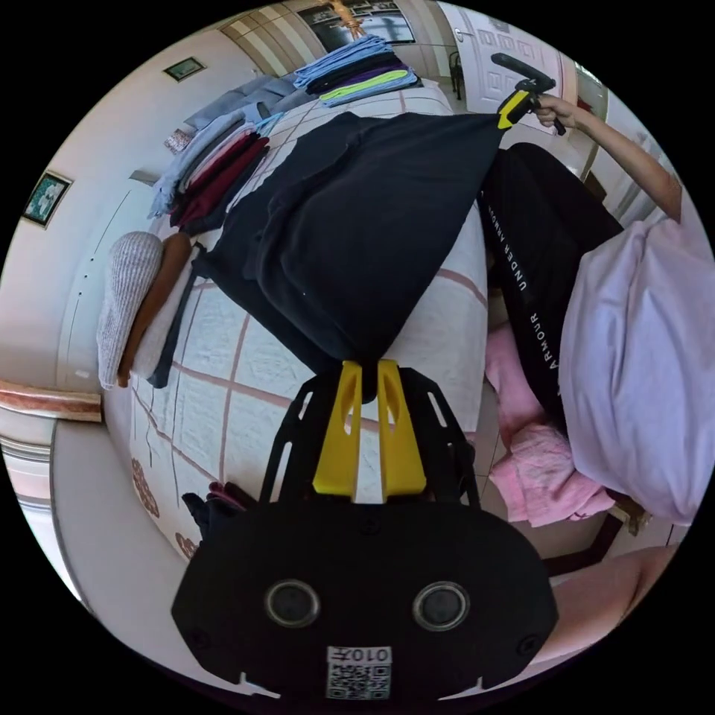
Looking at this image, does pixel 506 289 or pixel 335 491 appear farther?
pixel 506 289

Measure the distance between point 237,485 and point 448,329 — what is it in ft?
1.472

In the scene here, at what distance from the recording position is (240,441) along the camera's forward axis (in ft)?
1.064

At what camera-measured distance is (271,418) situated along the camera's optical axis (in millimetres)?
302

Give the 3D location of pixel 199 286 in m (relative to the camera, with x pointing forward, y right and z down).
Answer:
(0.438, -0.434, -0.213)

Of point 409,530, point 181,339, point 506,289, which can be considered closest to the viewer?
point 409,530

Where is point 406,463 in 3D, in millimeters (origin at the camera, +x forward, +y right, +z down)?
(69, 16, 35)

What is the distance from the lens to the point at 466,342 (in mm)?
254

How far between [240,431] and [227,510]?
140 millimetres

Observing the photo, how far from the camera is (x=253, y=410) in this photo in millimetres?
318

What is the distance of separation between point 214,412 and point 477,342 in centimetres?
48.3

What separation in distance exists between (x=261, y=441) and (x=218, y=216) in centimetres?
65.4

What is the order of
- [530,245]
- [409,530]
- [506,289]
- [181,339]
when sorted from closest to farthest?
[409,530]
[530,245]
[506,289]
[181,339]

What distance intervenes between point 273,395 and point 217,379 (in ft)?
0.551

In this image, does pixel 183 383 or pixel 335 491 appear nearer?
pixel 335 491

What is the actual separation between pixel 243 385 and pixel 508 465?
55.7 centimetres

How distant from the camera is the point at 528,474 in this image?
1.025ft

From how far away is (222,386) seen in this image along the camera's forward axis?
0.356 meters

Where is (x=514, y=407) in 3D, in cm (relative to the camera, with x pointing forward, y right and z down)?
(43.2, 38.5, 10.5)

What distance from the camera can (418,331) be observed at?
26.0 cm

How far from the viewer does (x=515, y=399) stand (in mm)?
425

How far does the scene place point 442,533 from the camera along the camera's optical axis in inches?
1.70

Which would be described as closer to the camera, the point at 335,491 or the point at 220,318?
the point at 335,491
